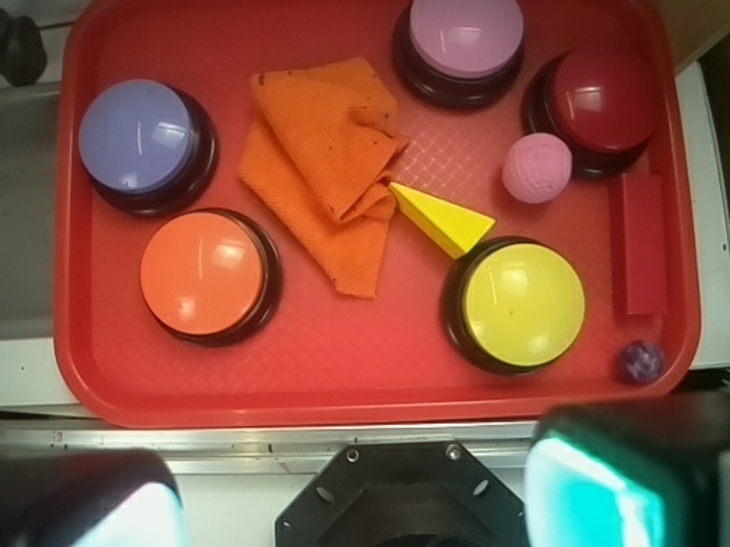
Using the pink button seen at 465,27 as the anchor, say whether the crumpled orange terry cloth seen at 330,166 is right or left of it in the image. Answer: left
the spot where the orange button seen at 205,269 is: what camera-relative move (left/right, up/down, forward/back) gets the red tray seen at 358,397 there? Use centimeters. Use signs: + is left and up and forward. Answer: 8.9, 7.9, -2.8
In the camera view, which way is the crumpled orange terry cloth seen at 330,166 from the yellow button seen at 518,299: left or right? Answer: left
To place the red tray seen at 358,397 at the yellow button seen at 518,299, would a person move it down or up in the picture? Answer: up
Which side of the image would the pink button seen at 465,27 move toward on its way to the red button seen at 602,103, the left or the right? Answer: right
